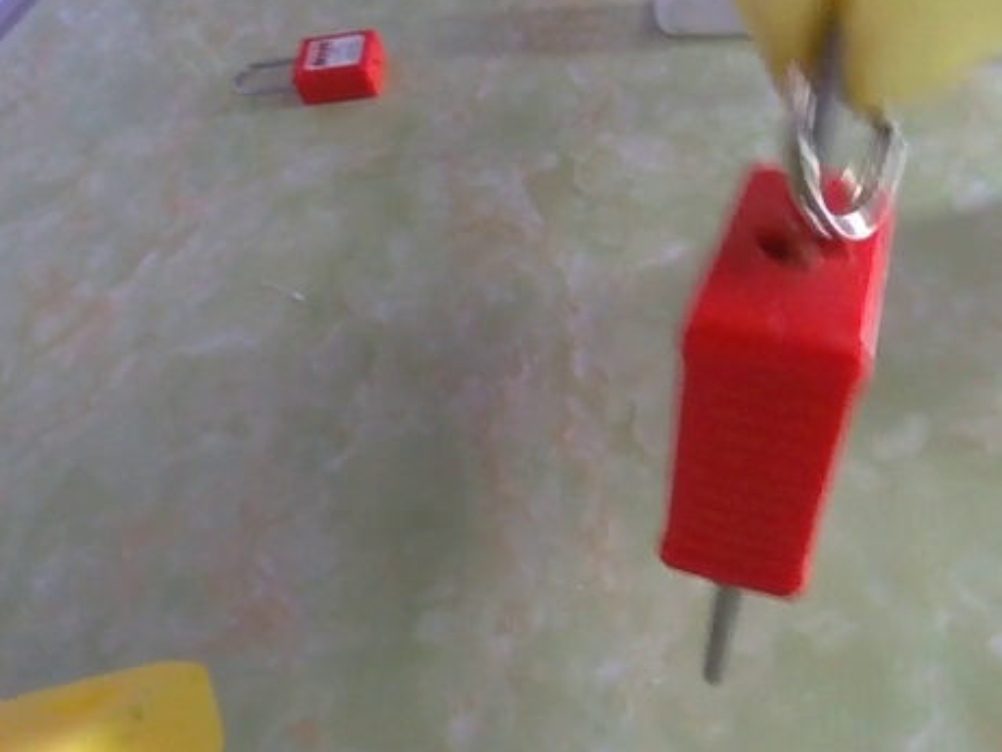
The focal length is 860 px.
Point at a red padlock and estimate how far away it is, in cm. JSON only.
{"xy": [337, 66], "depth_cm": 48.3}
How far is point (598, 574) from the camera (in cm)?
31.7
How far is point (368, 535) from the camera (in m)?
0.34
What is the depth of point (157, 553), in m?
0.34
